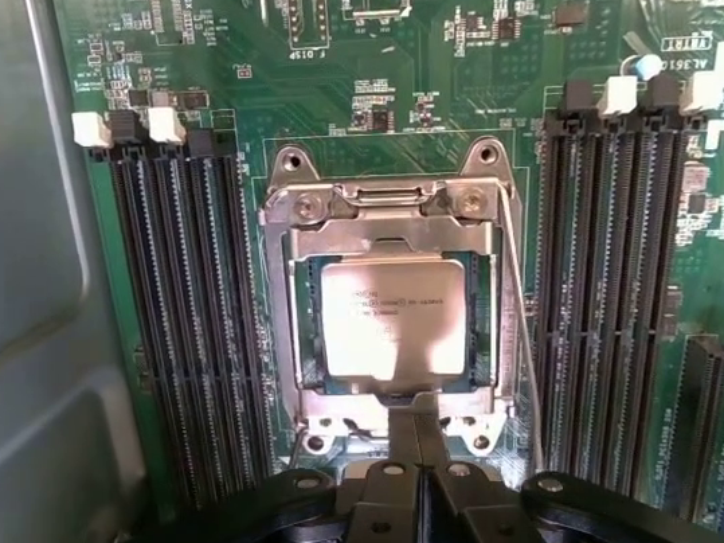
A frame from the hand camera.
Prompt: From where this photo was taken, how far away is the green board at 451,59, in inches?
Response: About 5.6in.

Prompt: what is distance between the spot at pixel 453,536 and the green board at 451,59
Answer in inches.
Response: Around 4.6in, point to point.

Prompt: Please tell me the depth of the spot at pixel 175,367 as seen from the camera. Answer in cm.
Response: It's about 17.5cm away.

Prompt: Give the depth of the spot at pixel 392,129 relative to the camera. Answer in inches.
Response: 5.9in from the camera.

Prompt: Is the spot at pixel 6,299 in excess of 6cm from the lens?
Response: Yes

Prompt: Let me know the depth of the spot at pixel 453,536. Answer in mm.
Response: Its depth is about 93mm.

